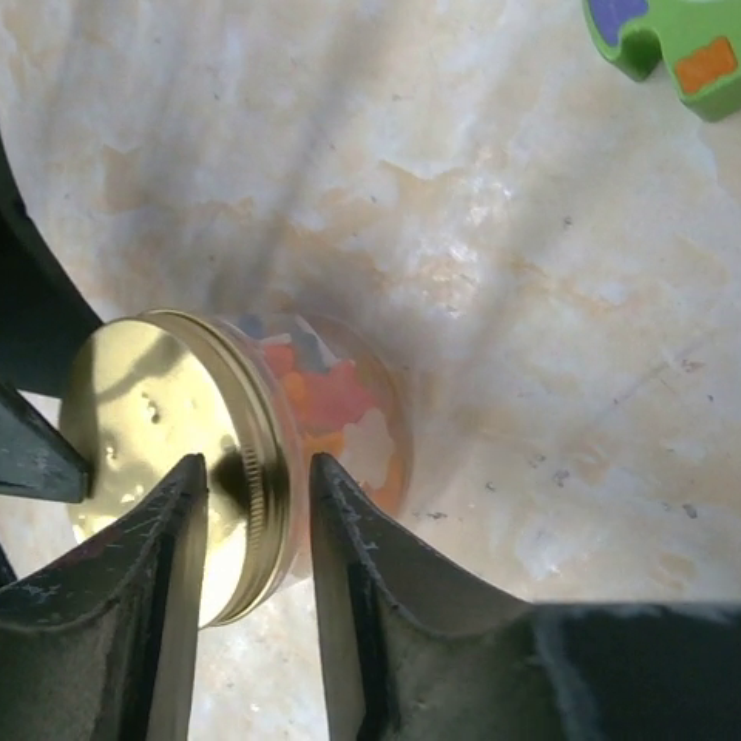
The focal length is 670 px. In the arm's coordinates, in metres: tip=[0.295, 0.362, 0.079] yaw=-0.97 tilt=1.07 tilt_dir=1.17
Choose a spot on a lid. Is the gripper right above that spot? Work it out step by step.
Lid: at (164, 400)
Where the gripper would land: (259, 467)
Offset right in the picture ≈ -0.026 m
Offset up in the picture ≈ 0.013 m
Picture right, in the arm's axes = (cos(yaw), sin(yaw)) = (cos(-0.97), sin(-0.97)) = (0.565, -0.825)
Picture up, in the arm's axes = (-sin(yaw), cos(yaw)) = (0.825, 0.565)
Move = offset right × picture right + offset up × picture up = -0.026 × (0.565, -0.825) + 0.013 × (0.825, 0.565) = (-0.004, 0.029) m
Target = tip + move = (0.295, 0.362) + (-0.004, 0.029) = (0.291, 0.391) m
Length of the move = √((-0.004)² + 0.029²) = 0.029 m
Lined up (within 0.02 m)? 0.029 ≥ 0.02, so no
